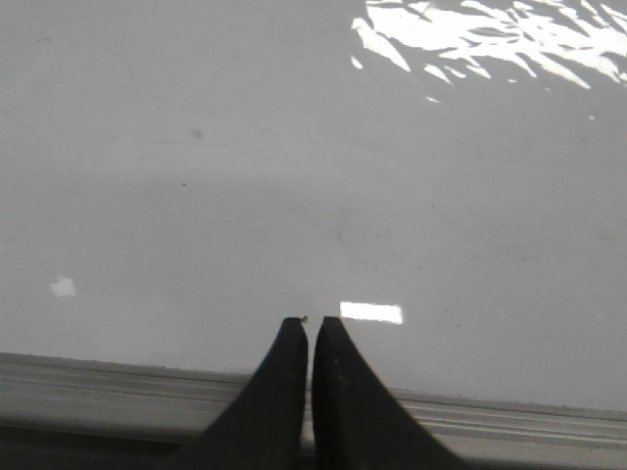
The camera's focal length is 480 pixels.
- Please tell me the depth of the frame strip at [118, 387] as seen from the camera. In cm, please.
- About 14.4 cm.
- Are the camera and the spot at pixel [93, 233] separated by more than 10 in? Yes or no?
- no
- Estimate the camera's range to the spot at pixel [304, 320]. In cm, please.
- Depth: 14.8 cm.
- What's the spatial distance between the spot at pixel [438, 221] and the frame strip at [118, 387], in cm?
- Around 10.9 cm.
